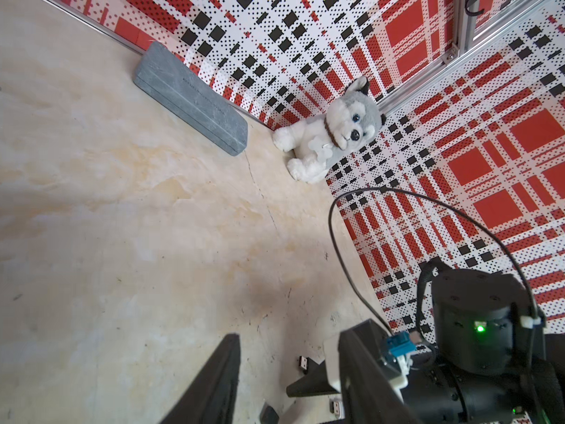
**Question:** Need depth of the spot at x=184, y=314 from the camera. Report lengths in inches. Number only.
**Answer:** 8.7

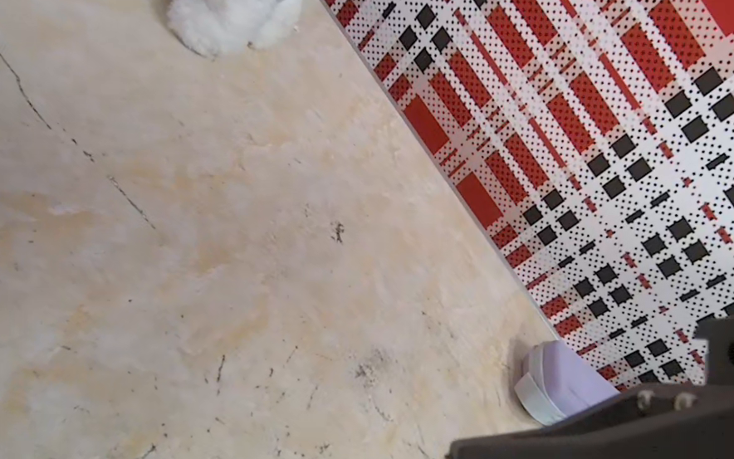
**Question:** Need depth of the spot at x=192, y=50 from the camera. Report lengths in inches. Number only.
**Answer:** 19.9

